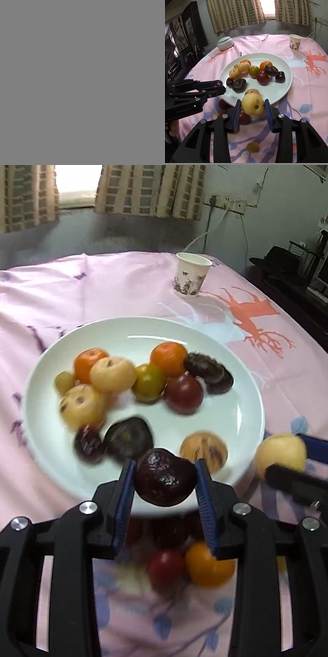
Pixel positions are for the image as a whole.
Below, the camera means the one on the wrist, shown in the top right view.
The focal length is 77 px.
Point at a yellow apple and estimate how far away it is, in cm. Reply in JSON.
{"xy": [252, 104], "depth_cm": 10.6}
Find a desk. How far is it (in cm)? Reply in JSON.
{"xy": [316, 100], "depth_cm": 16.4}
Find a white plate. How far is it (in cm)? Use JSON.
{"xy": [279, 90], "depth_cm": 21.5}
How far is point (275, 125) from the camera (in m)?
0.06
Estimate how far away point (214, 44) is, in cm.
102.7
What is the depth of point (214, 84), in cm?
15.1
